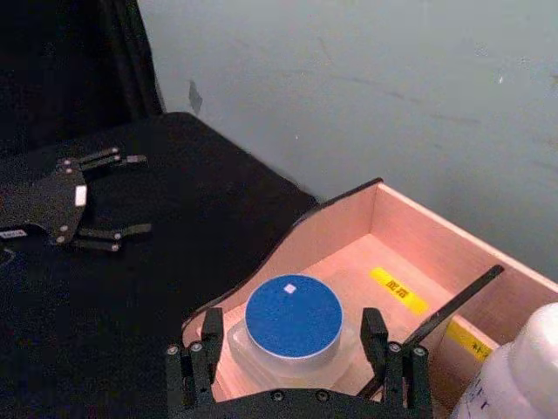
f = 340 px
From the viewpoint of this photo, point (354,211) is 28 cm away.
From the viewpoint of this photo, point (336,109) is 40 cm away.
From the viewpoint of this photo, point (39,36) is 69 cm away.
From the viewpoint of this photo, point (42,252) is 44 cm away.
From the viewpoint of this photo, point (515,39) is 23 cm away.
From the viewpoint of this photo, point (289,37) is 41 cm away.
